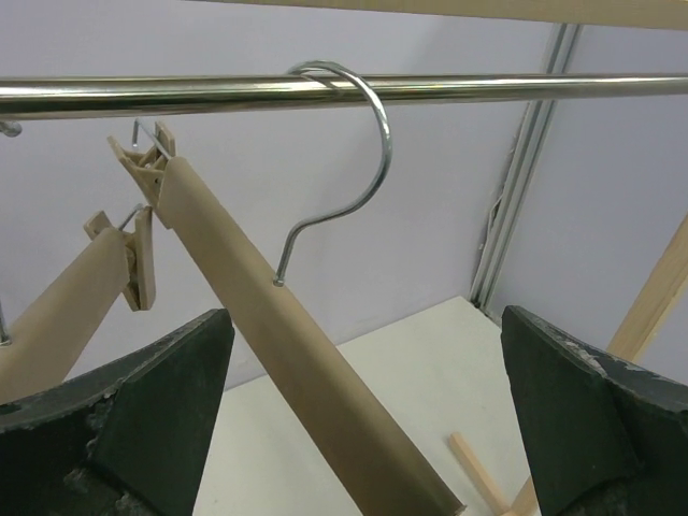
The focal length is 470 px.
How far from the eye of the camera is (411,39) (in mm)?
588

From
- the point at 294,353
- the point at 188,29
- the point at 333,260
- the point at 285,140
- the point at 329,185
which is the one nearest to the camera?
the point at 294,353

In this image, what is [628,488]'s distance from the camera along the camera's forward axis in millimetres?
74

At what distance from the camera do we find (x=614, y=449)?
77 millimetres

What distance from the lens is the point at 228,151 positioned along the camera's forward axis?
0.56m

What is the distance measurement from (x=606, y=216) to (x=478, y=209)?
22.0cm

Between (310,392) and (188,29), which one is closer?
(310,392)

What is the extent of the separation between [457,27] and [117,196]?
0.47 meters

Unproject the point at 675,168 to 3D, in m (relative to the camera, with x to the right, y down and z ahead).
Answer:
(0.461, -0.125, 0.613)

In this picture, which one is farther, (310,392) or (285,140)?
(285,140)

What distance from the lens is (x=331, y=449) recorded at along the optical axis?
0.14 metres

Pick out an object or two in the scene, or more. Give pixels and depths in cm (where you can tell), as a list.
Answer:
- bare tan hanger (285, 356)
- metal rail (339, 90): 13.8 cm

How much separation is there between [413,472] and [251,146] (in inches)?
19.71

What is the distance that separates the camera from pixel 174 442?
0.352ft

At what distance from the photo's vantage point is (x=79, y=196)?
50.1 cm

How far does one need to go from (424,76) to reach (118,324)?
568 millimetres

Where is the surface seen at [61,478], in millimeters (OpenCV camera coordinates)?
(-41, 32, 70)

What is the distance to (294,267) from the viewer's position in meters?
0.70
